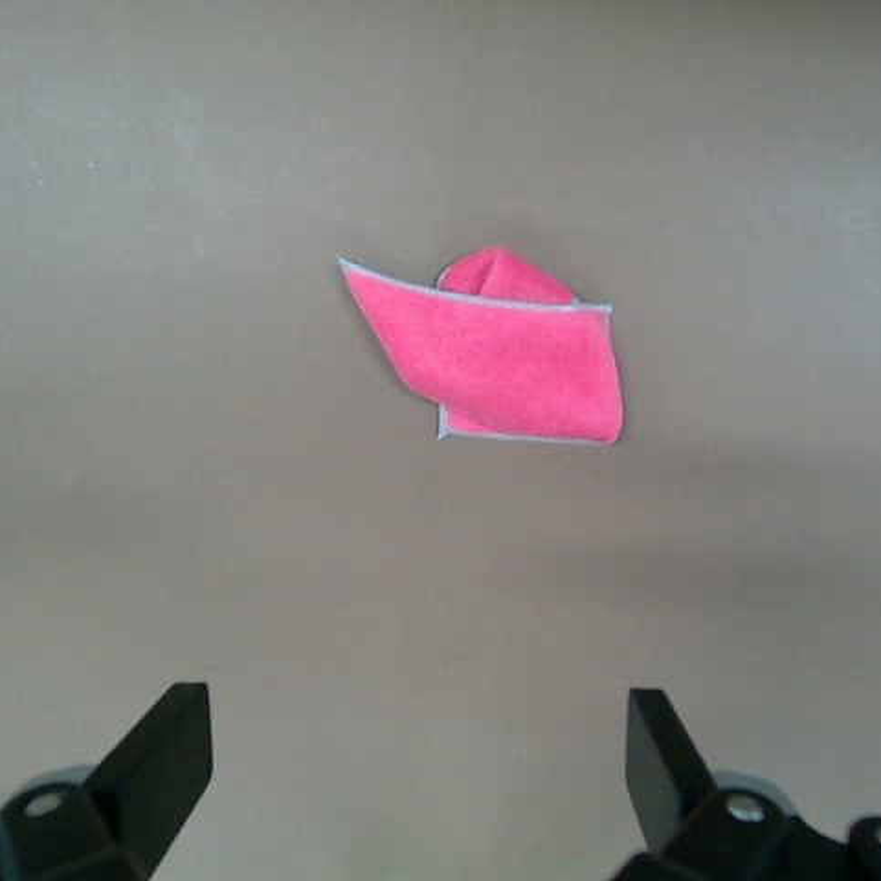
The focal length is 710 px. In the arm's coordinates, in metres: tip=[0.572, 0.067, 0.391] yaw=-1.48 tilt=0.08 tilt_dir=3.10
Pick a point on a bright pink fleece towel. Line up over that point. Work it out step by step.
Bright pink fleece towel: pixel (494, 344)
Where the gripper would land: (458, 423)
Error right in the image ≈ 0.028 m
Error up in the image ≈ 0.062 m
Image right, in the arm's axes = (cos(yaw), sin(yaw)) = (cos(-1.48), sin(-1.48)) = (0.091, -0.996)
Image up, in the arm's axes = (-sin(yaw), cos(yaw)) = (0.996, 0.091)
Move = error right × image right + error up × image up = 0.028 × (0.091, -0.996) + 0.062 × (0.996, 0.091) = (0.064, -0.022) m
Target = tip + move = (0.572, 0.067) + (0.064, -0.022) = (0.636, 0.045) m
Length of the move = √(0.064² + (-0.022)²) = 0.068 m
Already lined up (within 0.02 m)? 0.068 ≥ 0.02, so no
